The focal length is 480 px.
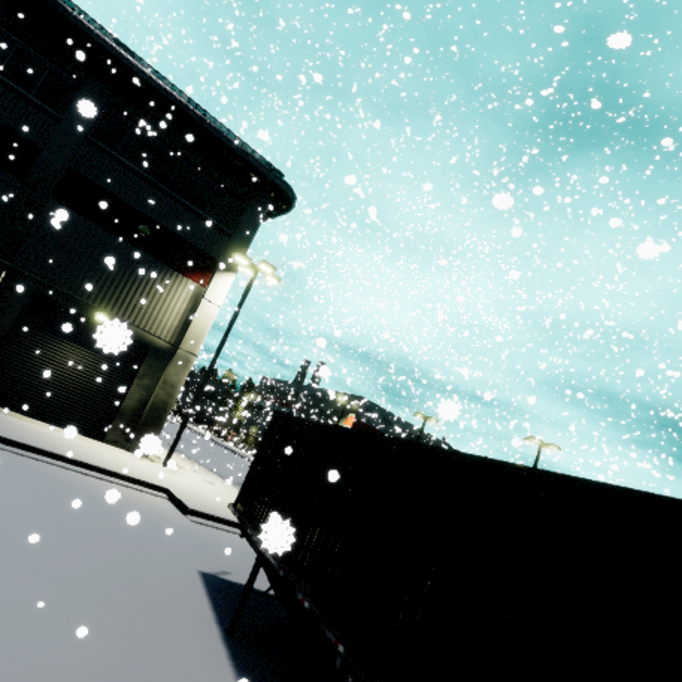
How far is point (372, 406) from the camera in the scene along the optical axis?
53.4 m

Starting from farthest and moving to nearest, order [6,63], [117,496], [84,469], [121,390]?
[6,63] → [84,469] → [121,390] → [117,496]

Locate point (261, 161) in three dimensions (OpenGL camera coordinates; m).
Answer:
(-3.77, 8.28, -22.00)

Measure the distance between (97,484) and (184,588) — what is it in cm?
629

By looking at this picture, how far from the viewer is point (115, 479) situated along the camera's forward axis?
47.1 ft

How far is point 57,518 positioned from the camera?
29.9 feet

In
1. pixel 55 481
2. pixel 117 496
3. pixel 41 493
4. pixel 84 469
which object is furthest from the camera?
pixel 84 469

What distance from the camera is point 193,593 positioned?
8398 mm

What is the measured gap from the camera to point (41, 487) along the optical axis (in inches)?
418

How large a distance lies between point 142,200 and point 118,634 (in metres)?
17.9

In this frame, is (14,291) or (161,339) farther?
(161,339)

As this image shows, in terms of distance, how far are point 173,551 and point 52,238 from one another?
45.1 ft

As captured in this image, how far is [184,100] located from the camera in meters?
19.6

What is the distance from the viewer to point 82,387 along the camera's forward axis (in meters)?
19.0

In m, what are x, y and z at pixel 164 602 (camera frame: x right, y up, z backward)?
(-2.88, -4.22, -7.51)

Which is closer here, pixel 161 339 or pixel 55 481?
pixel 55 481

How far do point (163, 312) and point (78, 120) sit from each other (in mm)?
8135

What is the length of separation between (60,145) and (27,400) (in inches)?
391

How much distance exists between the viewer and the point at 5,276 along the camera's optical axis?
668 inches

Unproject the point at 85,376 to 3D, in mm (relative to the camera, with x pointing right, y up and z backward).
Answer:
(-10598, -1480, -19045)

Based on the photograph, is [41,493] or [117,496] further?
[41,493]

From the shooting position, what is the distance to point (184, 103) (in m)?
19.5

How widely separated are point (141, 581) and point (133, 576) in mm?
162
